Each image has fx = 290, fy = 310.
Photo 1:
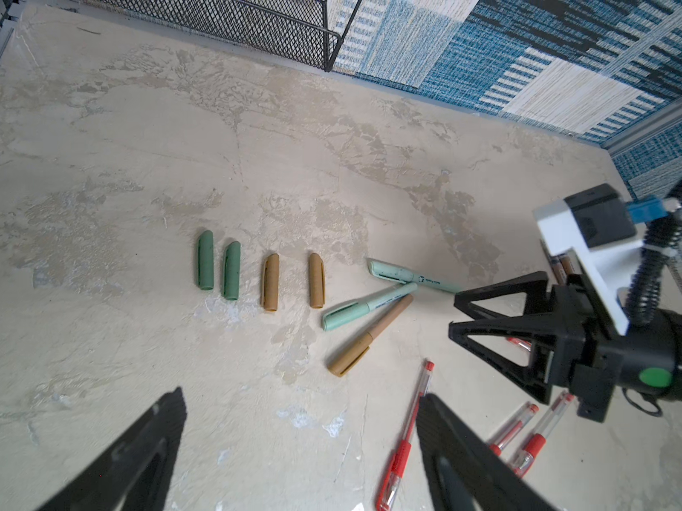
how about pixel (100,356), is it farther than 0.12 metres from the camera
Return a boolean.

True

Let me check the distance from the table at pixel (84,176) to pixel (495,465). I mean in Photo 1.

0.367 metres

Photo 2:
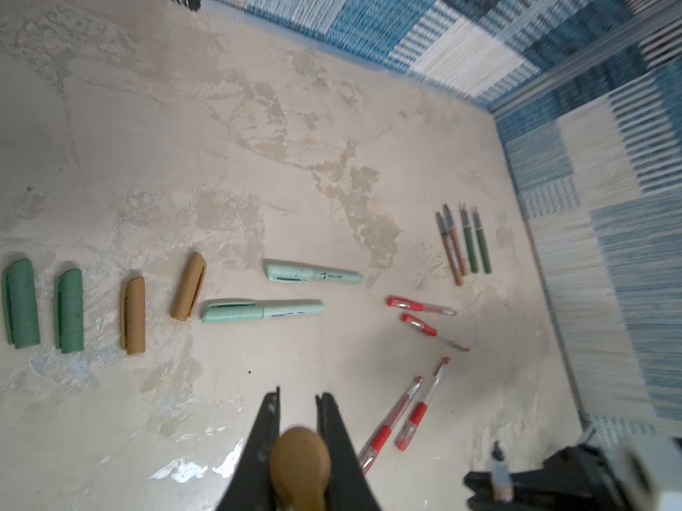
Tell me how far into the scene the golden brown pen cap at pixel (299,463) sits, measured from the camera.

0.061 metres

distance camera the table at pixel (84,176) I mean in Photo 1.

0.255 metres

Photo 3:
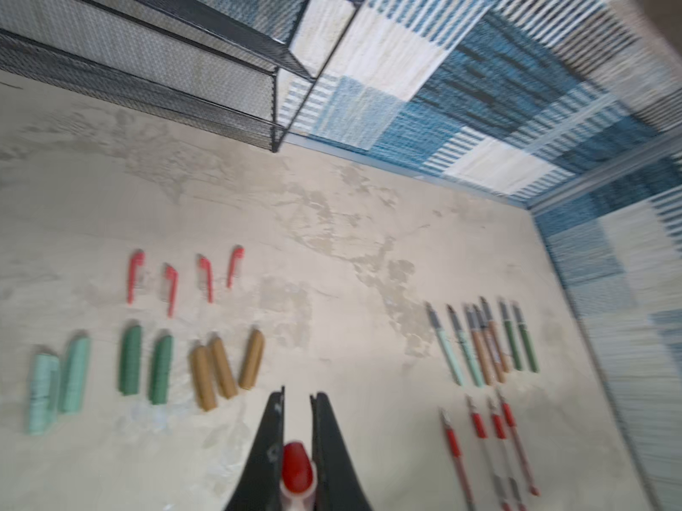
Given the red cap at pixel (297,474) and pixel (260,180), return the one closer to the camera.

The red cap at pixel (297,474)

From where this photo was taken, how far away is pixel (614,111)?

0.610 metres

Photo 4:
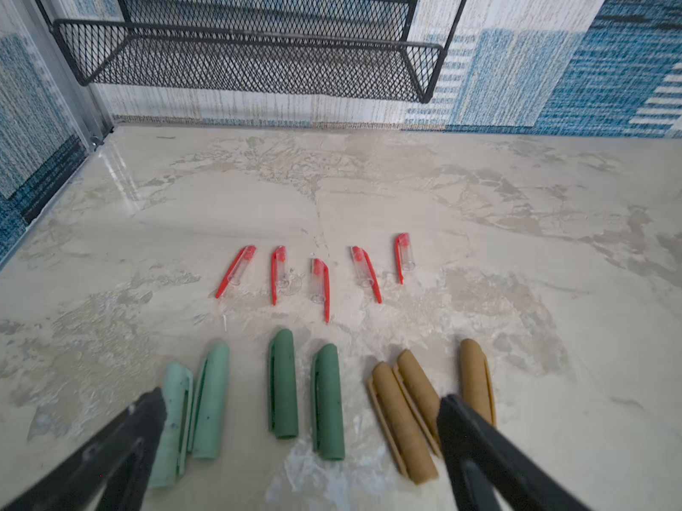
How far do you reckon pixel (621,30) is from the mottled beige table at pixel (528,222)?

0.289 metres

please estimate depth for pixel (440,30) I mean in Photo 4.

0.365 metres

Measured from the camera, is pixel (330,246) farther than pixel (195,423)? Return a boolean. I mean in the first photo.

True

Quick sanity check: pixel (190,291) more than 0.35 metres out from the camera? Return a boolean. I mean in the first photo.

False

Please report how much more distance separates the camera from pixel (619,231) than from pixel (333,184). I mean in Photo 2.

0.297 metres

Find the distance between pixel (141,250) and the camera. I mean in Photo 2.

0.230 metres

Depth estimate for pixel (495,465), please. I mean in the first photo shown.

0.069 metres

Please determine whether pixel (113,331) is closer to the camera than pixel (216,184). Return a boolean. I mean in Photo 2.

True

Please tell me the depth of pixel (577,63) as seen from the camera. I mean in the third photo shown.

0.497 metres

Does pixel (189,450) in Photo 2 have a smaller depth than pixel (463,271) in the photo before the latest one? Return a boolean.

True

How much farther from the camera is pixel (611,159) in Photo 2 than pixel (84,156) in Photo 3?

0.397 metres

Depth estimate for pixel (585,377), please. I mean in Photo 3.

0.676 metres

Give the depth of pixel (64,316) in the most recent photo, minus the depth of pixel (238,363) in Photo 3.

-0.126 metres

